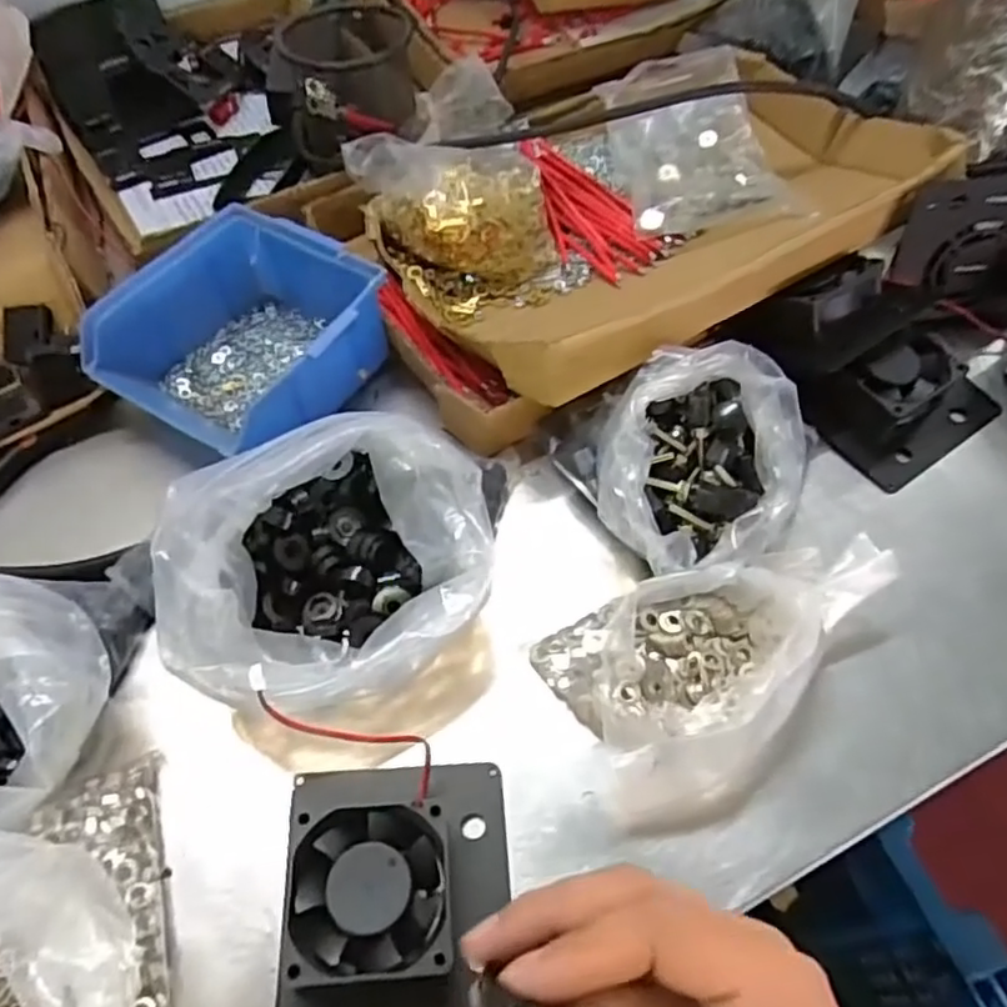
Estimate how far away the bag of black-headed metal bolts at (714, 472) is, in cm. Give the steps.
Endpoints: (693, 347), (692, 569)
True span ≈ 10.7 cm
Apparent span = √((693 − 692)² + (569 − 347)²) = 222 px
Focal length ≈ 780 px
Depth = focal length × true span / apparent span = 780 × 10.7 / 222 = 37.6 cm
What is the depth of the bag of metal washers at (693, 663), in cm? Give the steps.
Endpoints: (592, 732), (894, 555)
True span ≈ 15.4 cm
Apparent span = √((894 − 592)² + (732 − 555)²) = 350 px
Depth = focal length × true span / apparent span = 780 × 15.4 / 350 = 34.3 cm
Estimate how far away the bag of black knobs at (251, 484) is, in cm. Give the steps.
Endpoints: (150, 549), (494, 549)
True span ≈ 15.4 cm
Apparent span = 494 − 150 = 344 px
Depth = focal length × true span / apparent span = 780 × 15.4 / 344 = 34.9 cm
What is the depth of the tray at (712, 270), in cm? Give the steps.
Endpoints: (489, 364), (934, 125)
True span ≈ 32.6 cm
Apparent span = √((934 − 489)² + (364 − 125)²) = 505 px
Depth = focal length × true span / apparent span = 780 × 32.6 / 505 = 50.4 cm
